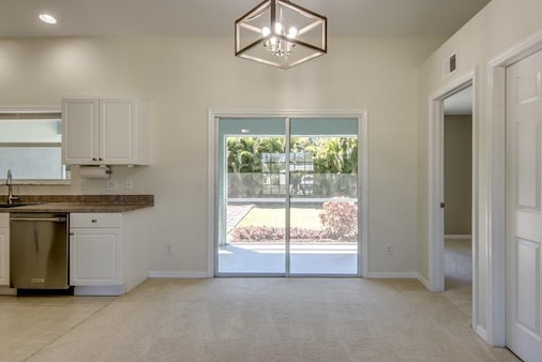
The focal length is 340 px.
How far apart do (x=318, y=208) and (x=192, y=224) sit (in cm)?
157

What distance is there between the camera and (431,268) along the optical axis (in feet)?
11.9

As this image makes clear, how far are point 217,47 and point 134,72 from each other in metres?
1.07

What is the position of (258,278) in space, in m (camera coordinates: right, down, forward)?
(-0.14, 1.19, 4.17)

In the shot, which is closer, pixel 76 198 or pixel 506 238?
pixel 506 238

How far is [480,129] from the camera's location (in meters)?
2.58

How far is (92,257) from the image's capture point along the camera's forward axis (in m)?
3.69

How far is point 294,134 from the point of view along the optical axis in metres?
4.21

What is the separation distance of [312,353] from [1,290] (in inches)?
135

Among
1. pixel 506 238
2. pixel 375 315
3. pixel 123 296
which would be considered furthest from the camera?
pixel 123 296

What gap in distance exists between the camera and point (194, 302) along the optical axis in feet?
11.3

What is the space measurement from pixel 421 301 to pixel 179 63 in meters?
3.85

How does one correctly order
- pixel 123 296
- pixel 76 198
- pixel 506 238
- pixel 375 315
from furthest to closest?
1. pixel 76 198
2. pixel 123 296
3. pixel 375 315
4. pixel 506 238

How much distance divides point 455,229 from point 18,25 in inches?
310

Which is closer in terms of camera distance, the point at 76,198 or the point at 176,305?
the point at 176,305

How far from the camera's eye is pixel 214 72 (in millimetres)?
4202

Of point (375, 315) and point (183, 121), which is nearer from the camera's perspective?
point (375, 315)

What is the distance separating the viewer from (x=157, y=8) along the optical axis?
3.51m

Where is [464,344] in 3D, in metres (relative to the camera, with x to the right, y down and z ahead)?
(1.45, 1.22, 2.45)

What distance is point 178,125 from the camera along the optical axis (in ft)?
14.0

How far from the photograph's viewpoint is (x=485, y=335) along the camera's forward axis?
249cm

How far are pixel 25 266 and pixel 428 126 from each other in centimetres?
452

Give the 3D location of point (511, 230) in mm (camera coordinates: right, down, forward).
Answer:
(1741, 361, 2330)
